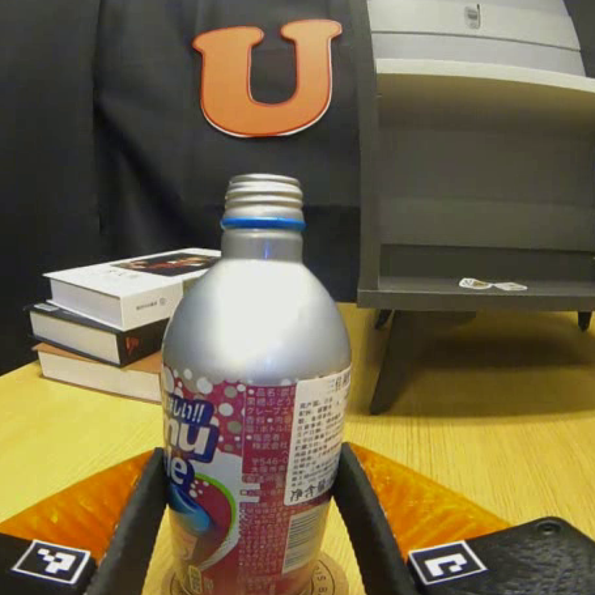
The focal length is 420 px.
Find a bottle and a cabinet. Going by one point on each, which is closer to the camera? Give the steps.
Bottle: at (256, 409), depth: about 10.0 cm
Cabinet: at (515, 96), depth: about 29.7 cm
Compare the depths: 10.0 < 29.7
Closer: bottle
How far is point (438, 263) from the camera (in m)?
0.432
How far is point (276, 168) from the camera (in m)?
0.773
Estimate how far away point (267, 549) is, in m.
0.104
